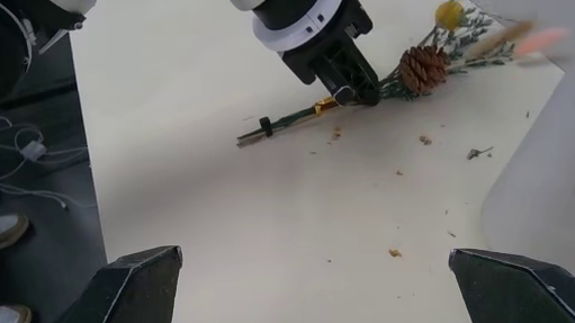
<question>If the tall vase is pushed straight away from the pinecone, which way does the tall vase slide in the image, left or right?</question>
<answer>Right.</answer>
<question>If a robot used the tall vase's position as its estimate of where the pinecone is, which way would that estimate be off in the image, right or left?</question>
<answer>Right.</answer>
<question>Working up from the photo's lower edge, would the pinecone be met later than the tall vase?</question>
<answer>Yes.</answer>
